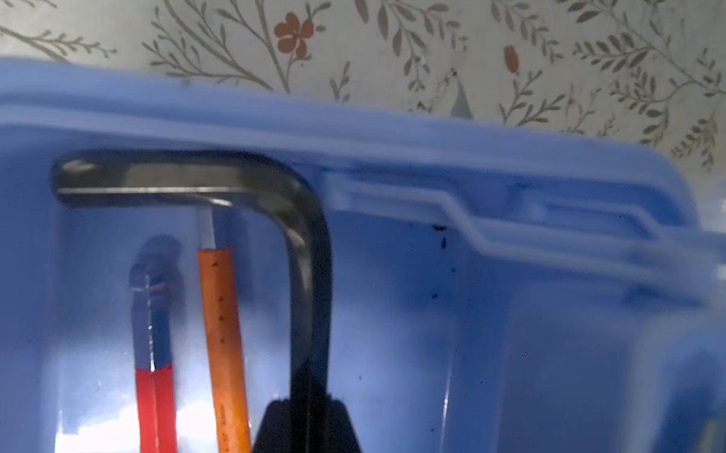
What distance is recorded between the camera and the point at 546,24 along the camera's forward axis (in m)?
0.16

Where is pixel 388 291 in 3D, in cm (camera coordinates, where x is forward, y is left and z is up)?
(15.2, -0.8, -2.1)

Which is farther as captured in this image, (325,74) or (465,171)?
(325,74)

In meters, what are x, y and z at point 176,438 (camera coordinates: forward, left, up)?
(0.128, 0.060, -0.063)

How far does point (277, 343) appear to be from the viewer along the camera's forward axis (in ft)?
0.45

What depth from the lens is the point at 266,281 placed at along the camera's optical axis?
0.436 ft

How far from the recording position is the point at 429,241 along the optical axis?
0.509ft

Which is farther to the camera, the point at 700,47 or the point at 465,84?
the point at 700,47

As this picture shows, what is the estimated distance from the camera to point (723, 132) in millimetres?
215

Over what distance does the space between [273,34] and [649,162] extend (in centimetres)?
10.2

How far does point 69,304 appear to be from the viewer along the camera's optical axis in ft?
0.35

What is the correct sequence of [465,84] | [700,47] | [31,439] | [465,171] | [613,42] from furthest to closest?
[700,47] → [613,42] → [465,84] → [31,439] → [465,171]

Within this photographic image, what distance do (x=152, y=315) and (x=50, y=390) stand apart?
0.109 ft

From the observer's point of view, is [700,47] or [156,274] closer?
[156,274]

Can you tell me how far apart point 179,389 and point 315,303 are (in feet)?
0.26

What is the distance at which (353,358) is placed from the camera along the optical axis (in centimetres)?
15.1

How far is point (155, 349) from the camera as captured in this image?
0.12 m

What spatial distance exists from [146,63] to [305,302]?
0.09 metres

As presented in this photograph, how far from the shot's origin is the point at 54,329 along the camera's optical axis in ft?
0.35

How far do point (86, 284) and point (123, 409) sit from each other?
3.8 cm

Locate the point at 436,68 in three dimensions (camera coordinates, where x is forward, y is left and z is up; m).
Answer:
(0.148, -0.025, 0.054)

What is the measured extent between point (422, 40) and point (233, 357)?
118mm

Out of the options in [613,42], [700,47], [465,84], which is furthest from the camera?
[700,47]
